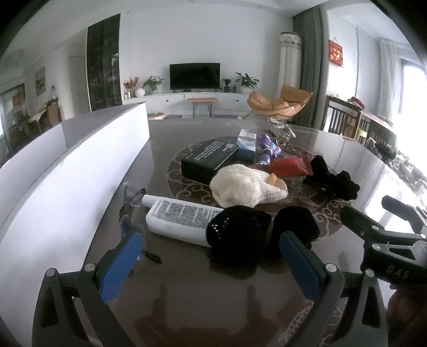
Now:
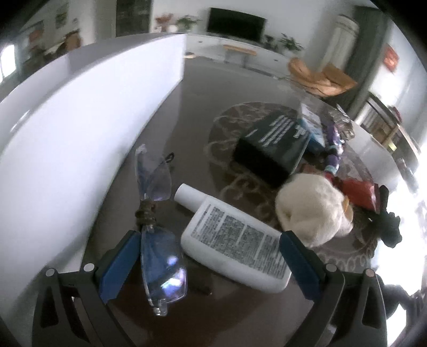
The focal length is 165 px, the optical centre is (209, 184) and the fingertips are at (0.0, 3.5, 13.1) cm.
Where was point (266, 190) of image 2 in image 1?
[207, 188]
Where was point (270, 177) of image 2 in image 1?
[204, 177]
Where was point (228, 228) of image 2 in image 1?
[173, 209]
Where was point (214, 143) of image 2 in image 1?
[171, 171]
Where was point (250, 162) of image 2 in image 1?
[191, 172]
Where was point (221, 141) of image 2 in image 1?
[177, 169]
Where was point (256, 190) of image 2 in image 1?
[200, 189]
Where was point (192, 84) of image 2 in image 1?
[156, 140]
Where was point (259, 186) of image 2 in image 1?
[203, 186]
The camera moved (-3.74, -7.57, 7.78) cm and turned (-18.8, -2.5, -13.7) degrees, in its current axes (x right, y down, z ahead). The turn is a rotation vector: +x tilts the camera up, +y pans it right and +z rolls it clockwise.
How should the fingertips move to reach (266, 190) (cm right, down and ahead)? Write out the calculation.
Same point in image 1: (207, 188)
Lens distortion: small
With the camera's turn undone = (207, 188) rotated by (18.8, 2.5, 13.7) degrees = (220, 133)
Disparity in y = 133 - 190 = -57 px
Pixels from centre = 133 - 184 = -51 px
Depth = (focal length × move down - pixels from centre × move ahead) / disparity = (165 × (-7.57) - (-51) × 7.78) / (-57) = (-1249.05 - (-396.78)) / (-57) = -852.27 / (-57) = 15.0 cm
Right of the camera ≈ 5.4 cm
Down from the camera ≈ 0.6 cm
Offset = (right, down, depth) - fingertips = (5.4, 0.6, 15.0) - (0.0, 3.5, 13.1) = (5.4, -2.9, 1.9) cm
Is that point where the fingertips would close? no
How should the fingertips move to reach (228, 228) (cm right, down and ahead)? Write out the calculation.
Same point in image 1: (173, 209)
Lens distortion: small
With the camera's turn undone = (173, 209) rotated by (18.8, 2.5, 13.7) degrees = (182, 146)
Disparity in y = 146 - 228 = -82 px
Pixels from centre = 146 - 184 = -38 px
Depth = (focal length × move down - pixels from centre × move ahead) / disparity = (165 × (-7.57) - (-38) × 7.78) / (-82) = (-1249.05 - (-295.64)) / (-82) = -953.41 / (-82) = 11.6 cm
Right of the camera = (x - centre x) × depth / focal length = (228 - 209) × 11.6 / 165 = 1.3 cm
Down from the camera = (y - centre y) × depth / focal length = (228 - 184) × 11.6 / 165 = 3.1 cm
Offset = (right, down, depth) - fingertips = (1.3, 3.1, 11.6) - (0.0, 3.5, 13.1) = (1.3, -0.4, -1.5) cm
Is that point where the fingertips would close? yes
